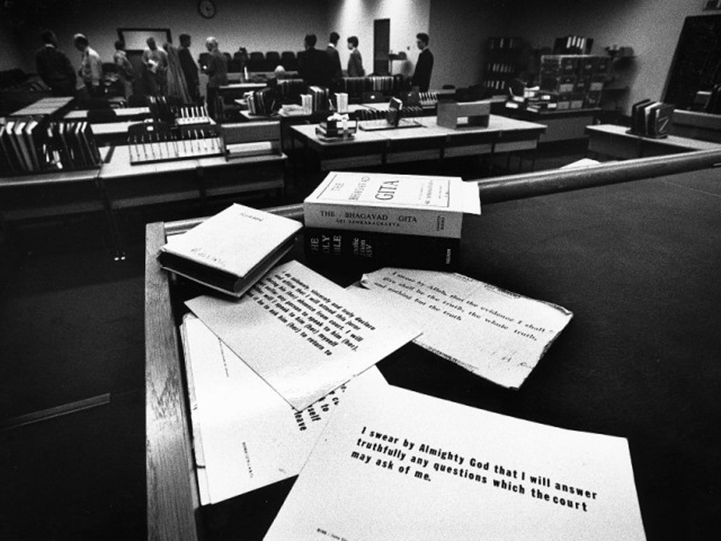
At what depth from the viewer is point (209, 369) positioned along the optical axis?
1.91 ft

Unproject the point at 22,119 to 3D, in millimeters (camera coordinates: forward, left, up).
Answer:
(4395, 3507, 1563)

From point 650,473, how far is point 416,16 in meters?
10.0

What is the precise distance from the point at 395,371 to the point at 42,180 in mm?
3136

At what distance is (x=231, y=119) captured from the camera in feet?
18.1

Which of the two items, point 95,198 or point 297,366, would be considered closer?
point 297,366

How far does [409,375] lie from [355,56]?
9827 mm

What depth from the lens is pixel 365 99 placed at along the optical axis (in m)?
6.24

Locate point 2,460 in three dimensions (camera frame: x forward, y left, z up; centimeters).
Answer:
(160, 135, -72)

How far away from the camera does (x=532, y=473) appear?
1.46 ft

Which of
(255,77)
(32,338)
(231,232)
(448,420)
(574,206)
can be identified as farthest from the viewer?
(255,77)

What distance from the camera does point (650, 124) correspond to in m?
3.64

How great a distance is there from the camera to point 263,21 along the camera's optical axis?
1199 cm

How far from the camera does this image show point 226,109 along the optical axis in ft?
21.5

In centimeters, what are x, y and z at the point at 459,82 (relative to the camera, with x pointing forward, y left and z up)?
(933, -218, 414)

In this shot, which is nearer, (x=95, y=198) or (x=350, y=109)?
(x=95, y=198)

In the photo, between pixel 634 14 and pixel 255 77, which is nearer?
pixel 634 14

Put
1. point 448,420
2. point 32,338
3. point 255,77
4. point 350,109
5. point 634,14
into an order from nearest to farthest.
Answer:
point 448,420 → point 32,338 → point 350,109 → point 634,14 → point 255,77

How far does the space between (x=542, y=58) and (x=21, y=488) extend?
260 inches

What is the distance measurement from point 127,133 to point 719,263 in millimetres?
4473

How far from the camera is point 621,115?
19.8 feet

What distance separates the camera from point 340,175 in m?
0.98

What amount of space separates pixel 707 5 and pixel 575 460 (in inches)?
307
